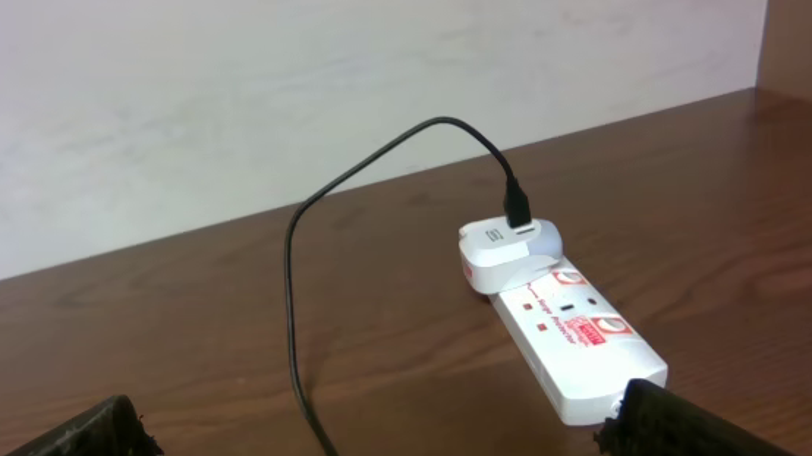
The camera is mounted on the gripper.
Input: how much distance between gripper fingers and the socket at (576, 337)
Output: 0.227 m
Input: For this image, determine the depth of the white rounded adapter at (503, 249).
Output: 0.330 m
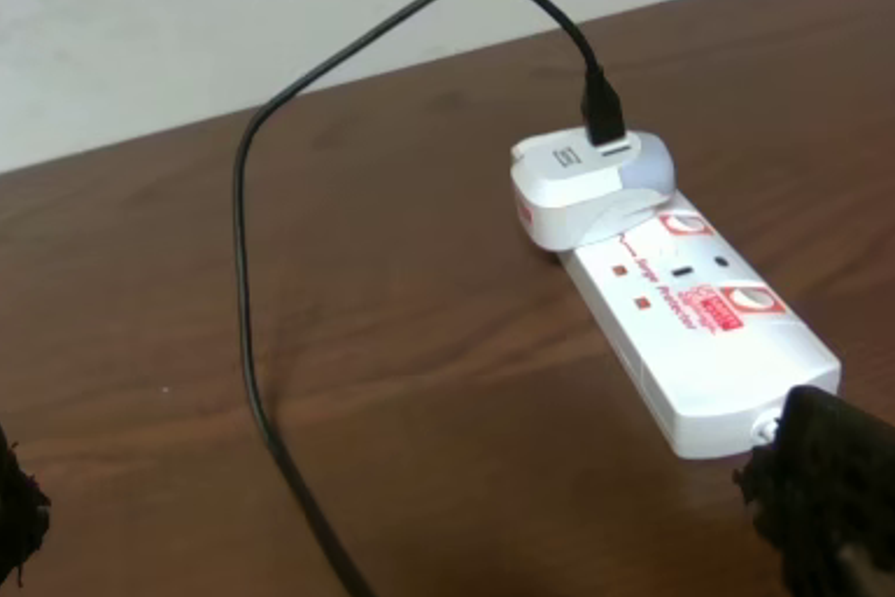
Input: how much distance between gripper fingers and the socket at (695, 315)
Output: 0.227 m
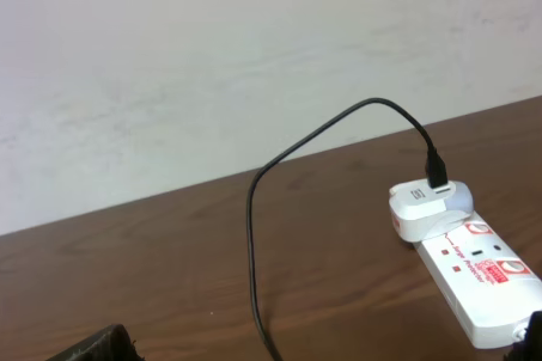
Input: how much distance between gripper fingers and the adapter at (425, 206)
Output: 0.256 m
